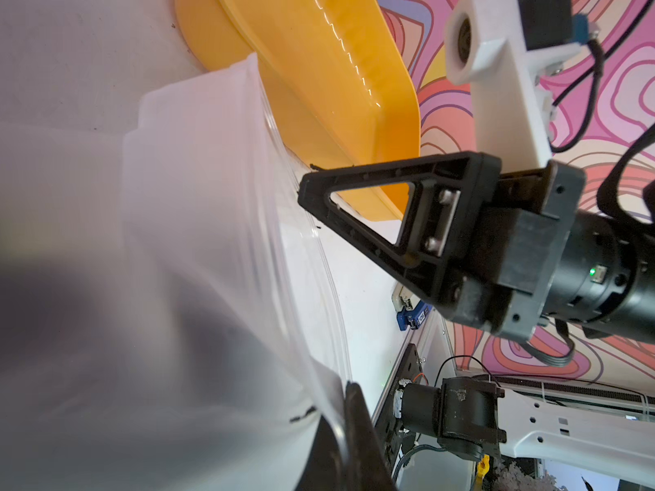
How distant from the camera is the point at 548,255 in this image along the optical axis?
0.103m

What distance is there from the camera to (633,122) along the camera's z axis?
38.2 centimetres

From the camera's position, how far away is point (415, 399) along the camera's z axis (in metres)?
0.400

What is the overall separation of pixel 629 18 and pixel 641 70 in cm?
6.8

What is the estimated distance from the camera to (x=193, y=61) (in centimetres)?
22.1

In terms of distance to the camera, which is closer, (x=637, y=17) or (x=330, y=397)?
(x=330, y=397)

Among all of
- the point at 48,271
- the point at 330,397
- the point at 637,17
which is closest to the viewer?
the point at 330,397

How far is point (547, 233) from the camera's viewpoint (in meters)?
0.102

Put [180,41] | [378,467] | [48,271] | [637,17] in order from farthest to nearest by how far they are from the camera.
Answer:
[637,17], [180,41], [48,271], [378,467]

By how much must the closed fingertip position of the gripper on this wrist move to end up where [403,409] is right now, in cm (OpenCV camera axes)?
(10.8, 17.8, 30.7)

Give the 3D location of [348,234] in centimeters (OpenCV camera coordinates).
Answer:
(1.2, -0.5, 14.5)

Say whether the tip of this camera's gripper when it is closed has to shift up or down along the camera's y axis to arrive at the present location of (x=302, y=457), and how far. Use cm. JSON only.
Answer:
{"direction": "down", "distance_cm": 11.9}

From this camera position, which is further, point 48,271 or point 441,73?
point 441,73

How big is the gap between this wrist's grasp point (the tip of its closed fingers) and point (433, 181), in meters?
0.096

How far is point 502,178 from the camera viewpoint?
124 millimetres

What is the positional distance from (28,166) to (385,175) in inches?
7.03

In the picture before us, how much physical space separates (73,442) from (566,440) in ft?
1.447

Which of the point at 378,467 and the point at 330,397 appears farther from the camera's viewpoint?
the point at 330,397

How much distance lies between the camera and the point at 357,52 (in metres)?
0.403

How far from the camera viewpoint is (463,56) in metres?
0.141

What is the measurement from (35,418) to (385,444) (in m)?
0.374

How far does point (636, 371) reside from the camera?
0.513m

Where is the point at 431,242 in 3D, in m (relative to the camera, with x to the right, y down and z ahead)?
(0.051, -0.001, 0.131)

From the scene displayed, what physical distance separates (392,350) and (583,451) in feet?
0.786

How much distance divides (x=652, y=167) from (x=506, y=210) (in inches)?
20.39

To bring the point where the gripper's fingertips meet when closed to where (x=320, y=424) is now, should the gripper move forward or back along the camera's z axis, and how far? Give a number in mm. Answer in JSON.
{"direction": "back", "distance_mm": 22}

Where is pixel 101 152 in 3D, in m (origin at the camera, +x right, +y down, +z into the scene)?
(-0.132, -0.051, 0.168)
